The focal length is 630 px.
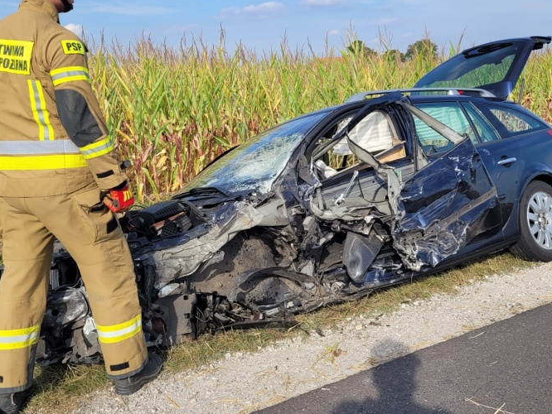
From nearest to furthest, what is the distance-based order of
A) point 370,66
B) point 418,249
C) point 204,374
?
point 204,374
point 418,249
point 370,66

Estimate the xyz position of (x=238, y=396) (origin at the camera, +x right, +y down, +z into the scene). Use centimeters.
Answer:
(-20, 102, 340)

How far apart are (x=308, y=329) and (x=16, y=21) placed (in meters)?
2.54

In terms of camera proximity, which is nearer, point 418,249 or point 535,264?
point 418,249

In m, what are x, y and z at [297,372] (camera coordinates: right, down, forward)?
(0.13, 0.95, 3.62)

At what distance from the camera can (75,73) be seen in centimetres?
299

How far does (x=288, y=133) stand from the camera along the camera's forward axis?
4.76 meters

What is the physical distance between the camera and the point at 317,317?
435 centimetres

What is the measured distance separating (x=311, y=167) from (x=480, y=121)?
5.89ft

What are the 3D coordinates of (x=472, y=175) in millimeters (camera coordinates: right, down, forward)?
(1515, -239, 4804)

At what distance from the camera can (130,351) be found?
338 centimetres

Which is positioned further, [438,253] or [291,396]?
[438,253]

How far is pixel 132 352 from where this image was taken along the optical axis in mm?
3382

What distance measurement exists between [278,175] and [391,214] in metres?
0.85

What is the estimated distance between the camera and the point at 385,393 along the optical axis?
3.28 m

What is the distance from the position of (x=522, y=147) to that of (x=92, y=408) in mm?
3926

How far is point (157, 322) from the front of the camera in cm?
383

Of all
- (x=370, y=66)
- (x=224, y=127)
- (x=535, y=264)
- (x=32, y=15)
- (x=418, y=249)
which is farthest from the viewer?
(x=370, y=66)

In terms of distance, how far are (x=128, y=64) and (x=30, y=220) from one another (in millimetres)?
4832

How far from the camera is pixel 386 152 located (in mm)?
4922

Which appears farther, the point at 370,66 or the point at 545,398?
the point at 370,66

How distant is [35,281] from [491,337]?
2.70 m

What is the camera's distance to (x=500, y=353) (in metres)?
3.65
